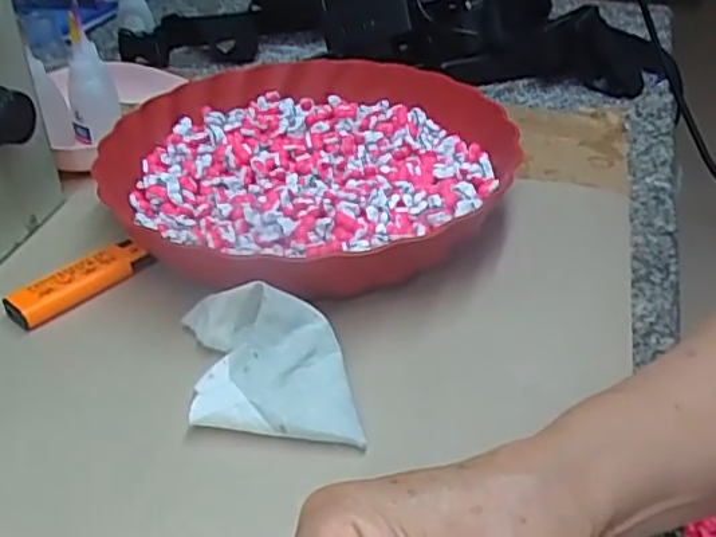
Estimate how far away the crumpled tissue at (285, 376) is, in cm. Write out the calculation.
Endpoints: (188, 420), (360, 420)
True size ≈ 7.8 cm
Size in the image = 360 - 188 = 172 px
Focal length ≈ 750 px
Depth = focal length · true size / size in the image = 750 · 7.8 / 172 = 34.0 cm
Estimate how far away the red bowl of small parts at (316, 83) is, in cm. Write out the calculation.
Endpoints: (98, 196), (521, 164)
True size ≈ 25.9 cm
Size in the image = √((521 - 98)² + (196 - 164)²) = 424 px
Depth = focal length · true size / size in the image = 750 · 25.9 / 424 = 45.8 cm
